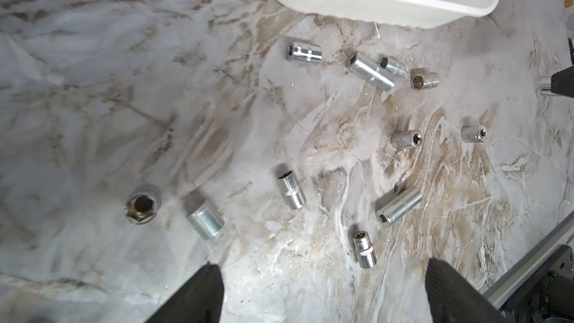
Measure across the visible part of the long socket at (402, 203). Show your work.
Physical span ≈ 4.9 cm
Edge pixels: (380, 221), (419, 191)
Span in pixels = √((419 − 380)² + (221 − 191)²) = 49 px
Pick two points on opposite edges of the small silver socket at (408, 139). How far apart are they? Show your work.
Physical span ≈ 2.9 cm
Edge pixels: (391, 139), (422, 139)
Span in pixels = 422 − 391 = 31 px
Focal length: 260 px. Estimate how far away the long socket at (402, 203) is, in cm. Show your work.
Depth = focal length × physical span ÷ span in pixels = 260 × 4.9 ÷ 49 = 26.0 cm
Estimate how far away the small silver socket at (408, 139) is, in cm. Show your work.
Depth = focal length × physical span ÷ span in pixels = 260 × 2.9 ÷ 31 = 24.3 cm
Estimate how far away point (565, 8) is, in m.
0.542
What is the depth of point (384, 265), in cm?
24.7
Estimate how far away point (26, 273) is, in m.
0.132
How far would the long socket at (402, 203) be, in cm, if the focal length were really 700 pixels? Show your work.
Depth = focal length × physical span ÷ span in pixels = 700 × 4.9 ÷ 49 = 70.0 cm
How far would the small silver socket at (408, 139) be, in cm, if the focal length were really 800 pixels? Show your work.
Depth = focal length × physical span ÷ span in pixels = 800 × 2.9 ÷ 31 = 74.8 cm
